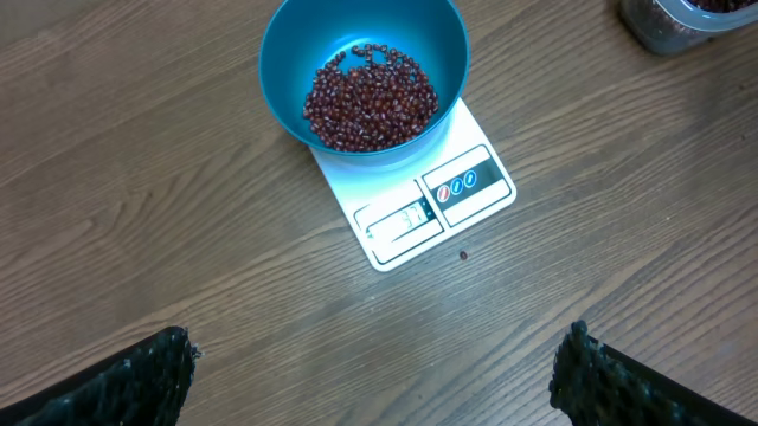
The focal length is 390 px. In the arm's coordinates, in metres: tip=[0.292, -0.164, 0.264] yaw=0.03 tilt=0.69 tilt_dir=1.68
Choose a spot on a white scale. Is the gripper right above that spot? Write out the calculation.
White scale: at (415, 197)
Spot straight below the gripper: (397, 317)
Error right in the picture ≈ 0.016 m
Error up in the picture ≈ 0.110 m
Picture right, in the arm's axes = (cos(yaw), sin(yaw)) = (cos(0.03), sin(0.03)) = (1.000, 0.030)
Picture up, in the arm's axes = (-sin(yaw), cos(yaw)) = (-0.030, 1.000)
Move = error right × picture right + error up × picture up = 0.016 × (1.000, 0.030) + 0.110 × (-0.030, 1.000) = (0.013, 0.110) m
New position = tip + move = (0.292, -0.164) + (0.013, 0.110) = (0.305, -0.054) m
Distance to move = √(0.013² + 0.110²) = 0.111 m
Lined up (within 0.02 m)? 0.111 ≥ 0.02, so no
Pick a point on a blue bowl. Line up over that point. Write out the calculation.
Blue bowl: at (316, 27)
Spot straight below the gripper: (397, 317)
Error right in the picture ≈ -0.072 m
Error up in the picture ≈ 0.258 m
Picture right, in the arm's axes = (cos(yaw), sin(yaw)) = (cos(0.03), sin(0.03)) = (1.000, 0.030)
Picture up, in the arm's axes = (-sin(yaw), cos(yaw)) = (-0.030, 1.000)
Move = error right × picture right + error up × picture up = -0.072 × (1.000, 0.030) + 0.258 × (-0.030, 1.000) = (-0.080, 0.256) m
New position = tip + move = (0.292, -0.164) + (-0.080, 0.256) = (0.212, 0.092) m
Distance to move = √((-0.080)² + 0.256²) = 0.268 m
Lined up to begin with (within 0.02 m)? 0.268 ≥ 0.02, so no
